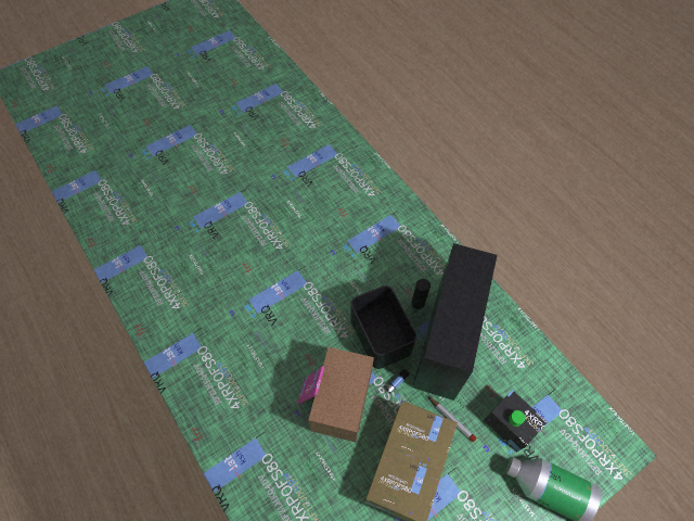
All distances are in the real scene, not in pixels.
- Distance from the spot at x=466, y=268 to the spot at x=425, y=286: 10 cm
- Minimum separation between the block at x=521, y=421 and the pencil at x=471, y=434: 3 cm
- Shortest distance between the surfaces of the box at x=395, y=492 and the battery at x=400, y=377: 3 cm
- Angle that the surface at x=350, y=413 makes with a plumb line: 90°
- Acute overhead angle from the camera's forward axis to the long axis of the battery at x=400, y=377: 44°
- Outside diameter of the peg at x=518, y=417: 2 cm
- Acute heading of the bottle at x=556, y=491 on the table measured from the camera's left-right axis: 26°
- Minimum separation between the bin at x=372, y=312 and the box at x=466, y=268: 2 cm
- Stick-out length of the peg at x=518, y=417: 2 cm
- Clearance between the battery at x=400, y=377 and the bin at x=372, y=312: 2 cm
